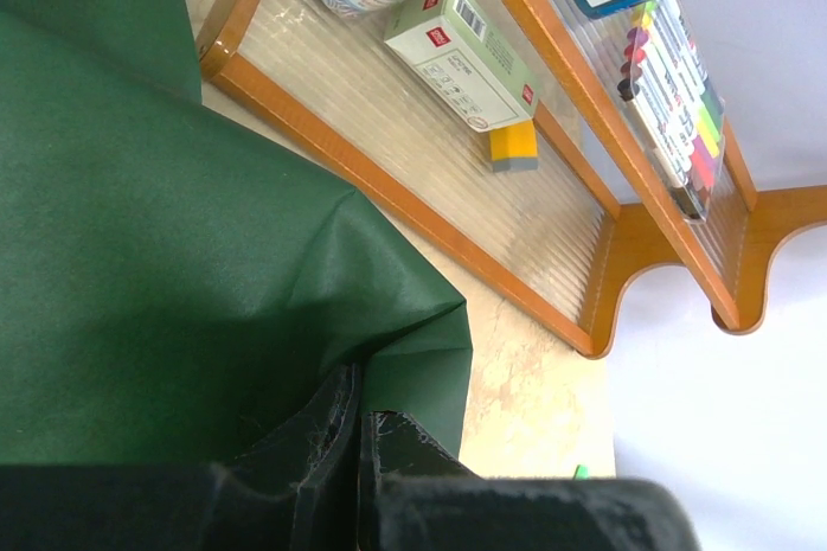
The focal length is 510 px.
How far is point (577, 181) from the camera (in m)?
0.570
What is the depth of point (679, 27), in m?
0.328
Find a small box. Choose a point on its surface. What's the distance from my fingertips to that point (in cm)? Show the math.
Where the fingertips would meet: at (363, 372), depth: about 14.8 cm
Small box: at (442, 36), depth: about 32.8 cm
Ahead = object depth - fingertip depth = 32.8 - 14.8 = 18.0 cm
Right of the fingertips: about 4.2 cm
Down from the fingertips: about -18.7 cm
Straight-line distance = sqrt(ahead^2 + right^2 + down^2) = sqrt(18.0^2 + 4.2^2 + (-18.7)^2) = 26.3 cm
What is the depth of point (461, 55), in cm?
33.9
